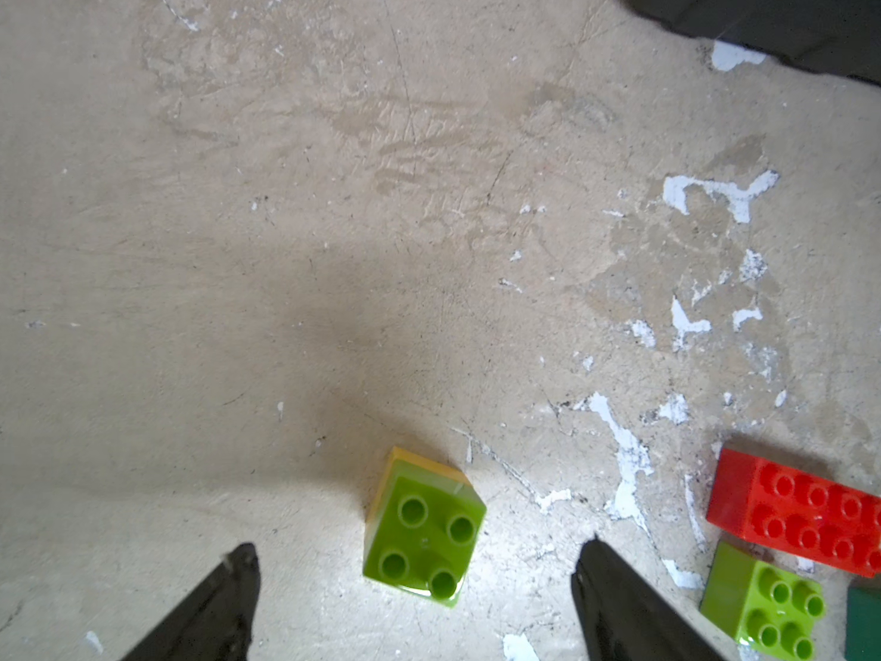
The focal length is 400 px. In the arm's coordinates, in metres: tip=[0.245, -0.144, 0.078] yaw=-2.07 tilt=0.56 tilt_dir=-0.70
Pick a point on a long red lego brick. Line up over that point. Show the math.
Long red lego brick: at (783, 508)
Where the gripper would land: (416, 521)
Error right in the picture ≈ 0.152 m
Error up in the picture ≈ -0.008 m, ignoring height (the point only appears above the landing spot because of the viewpoint)
Picture right, in the arm's axes = (cos(yaw), sin(yaw)) = (cos(-2.07), sin(-2.07)) = (-0.479, -0.878)
Picture up, in the arm's axes = (-sin(yaw), cos(yaw)) = (0.878, -0.479)
Move = error right * picture right + error up * picture up = 0.152 * (-0.479, -0.878) + (-0.008) * (0.878, -0.479) = (-0.080, -0.130) m
New position = tip + move = (0.245, -0.144) + (-0.080, -0.130) = (0.165, -0.274) m
Length of the move = sqrt((-0.080)^2 + (-0.130)^2) = 0.153 m
Lined up to begin with (within 0.02 m)? 0.153 >= 0.02, so no
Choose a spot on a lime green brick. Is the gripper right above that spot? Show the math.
Lime green brick: at (763, 605)
Where the gripper would land: (416, 521)
Error right in the picture ≈ 0.140 m
Error up in the picture ≈ -0.043 m
Picture right, in the arm's axes = (cos(yaw), sin(yaw)) = (cos(-2.07), sin(-2.07)) = (-0.479, -0.878)
Picture up, in the arm's axes = (-sin(yaw), cos(yaw)) = (0.878, -0.479)
Move = error right * picture right + error up * picture up = 0.140 * (-0.479, -0.878) + (-0.043) * (0.878, -0.479) = (-0.105, -0.102) m
New position = tip + move = (0.245, -0.144) + (-0.105, -0.102) = (0.140, -0.246) m
Length of the move = sqrt((-0.105)^2 + (-0.102)^2) = 0.146 m
Lined up (within 0.02 m)? 0.146 >= 0.02, so no
